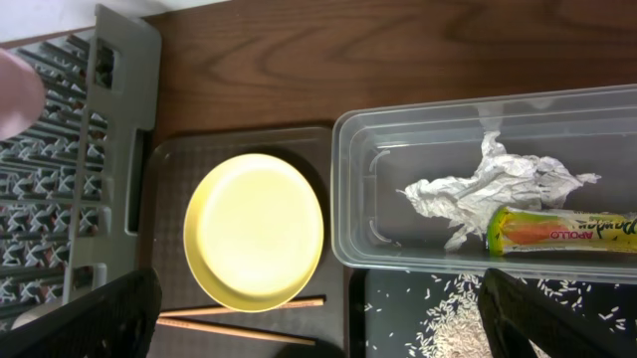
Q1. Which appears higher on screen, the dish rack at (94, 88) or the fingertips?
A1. the dish rack at (94, 88)

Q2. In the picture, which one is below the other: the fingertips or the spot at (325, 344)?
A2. the spot at (325, 344)

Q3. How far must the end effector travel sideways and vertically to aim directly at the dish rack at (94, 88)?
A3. 27.8 cm left; 0.7 cm up

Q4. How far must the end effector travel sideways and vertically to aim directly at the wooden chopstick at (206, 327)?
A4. 13.9 cm left; 26.9 cm down

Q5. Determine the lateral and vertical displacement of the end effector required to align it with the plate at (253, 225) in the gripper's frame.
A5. 8.0 cm left; 15.1 cm down

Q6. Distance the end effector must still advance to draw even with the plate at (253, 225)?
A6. 27.1 cm

